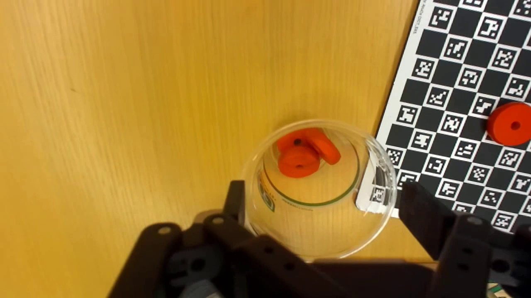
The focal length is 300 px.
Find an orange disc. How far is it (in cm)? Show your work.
Location: (509, 119)
Endpoints: (509, 103), (509, 145)
Span in the image = 145 - 103 = 42 px
Actual span ≈ 3.6 cm
Distance from the camera = focal length × actual span / span in the image = 300 × 3.6 / 42 = 25.7 cm
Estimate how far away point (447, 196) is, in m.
0.288
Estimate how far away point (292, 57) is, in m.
0.262
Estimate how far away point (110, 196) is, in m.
0.304
